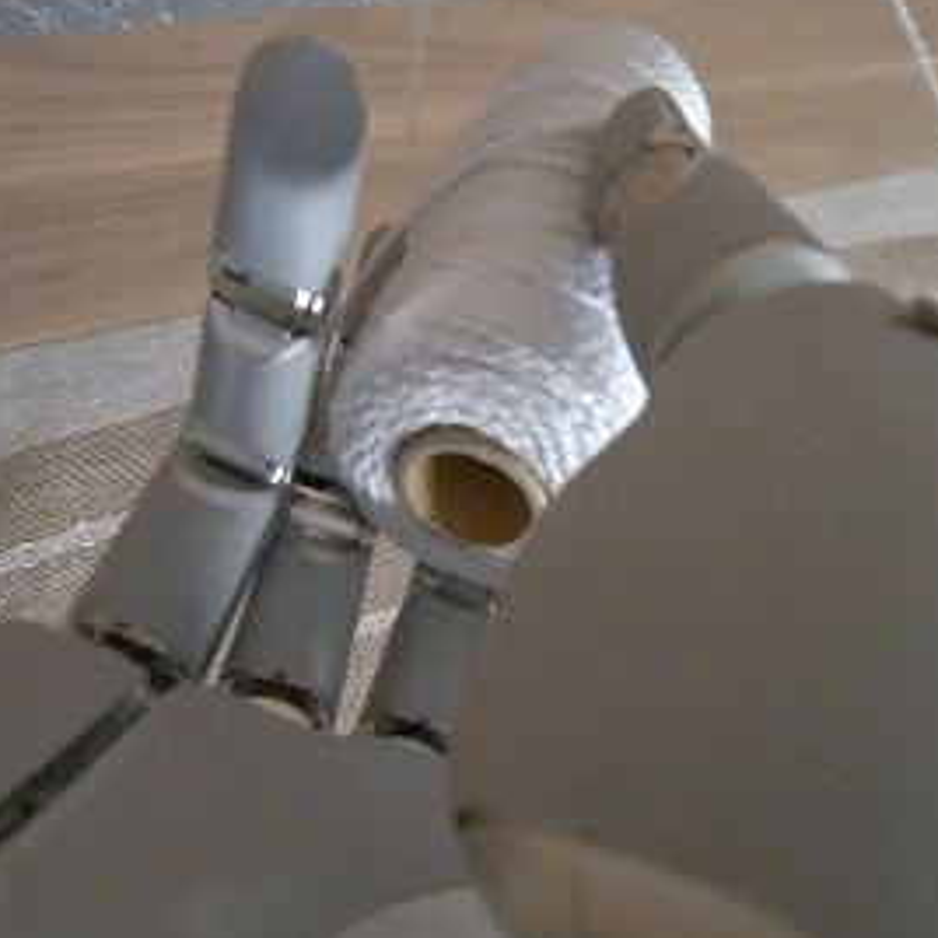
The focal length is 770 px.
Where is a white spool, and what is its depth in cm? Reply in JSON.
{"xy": [491, 383], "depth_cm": 10.0}
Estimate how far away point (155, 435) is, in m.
0.46
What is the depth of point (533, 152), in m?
0.11
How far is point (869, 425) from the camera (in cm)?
5.9
